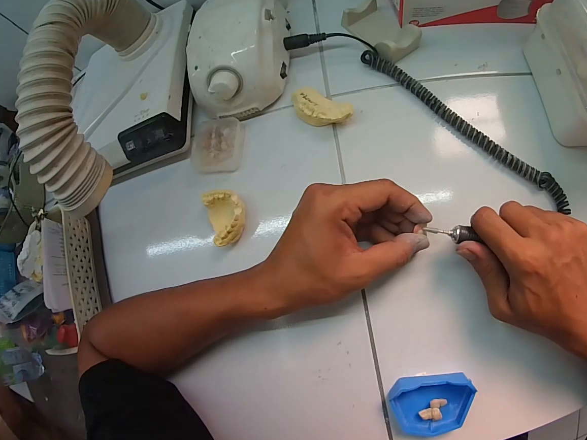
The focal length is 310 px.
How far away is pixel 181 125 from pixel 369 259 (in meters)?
0.241

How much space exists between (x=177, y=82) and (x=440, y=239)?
1.057 ft

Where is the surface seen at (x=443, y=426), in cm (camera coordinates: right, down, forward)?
(13.5, 20.6, 23.0)

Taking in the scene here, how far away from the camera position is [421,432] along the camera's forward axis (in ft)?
0.761

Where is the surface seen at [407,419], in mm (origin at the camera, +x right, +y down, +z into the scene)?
(99, 195, 242)

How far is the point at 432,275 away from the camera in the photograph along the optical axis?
0.259m

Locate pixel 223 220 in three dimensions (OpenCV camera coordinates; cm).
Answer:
(-7.2, 0.0, 31.4)

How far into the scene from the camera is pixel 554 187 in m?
0.224

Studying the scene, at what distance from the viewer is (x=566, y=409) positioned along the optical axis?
0.195m

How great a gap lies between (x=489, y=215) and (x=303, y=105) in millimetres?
202

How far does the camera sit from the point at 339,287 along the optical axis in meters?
0.221

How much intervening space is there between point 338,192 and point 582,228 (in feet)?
0.657

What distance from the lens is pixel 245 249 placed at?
12.33 inches

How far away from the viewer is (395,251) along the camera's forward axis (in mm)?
225

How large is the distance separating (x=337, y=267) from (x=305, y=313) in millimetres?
89

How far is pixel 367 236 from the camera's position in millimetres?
266

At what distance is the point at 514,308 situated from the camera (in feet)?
0.611
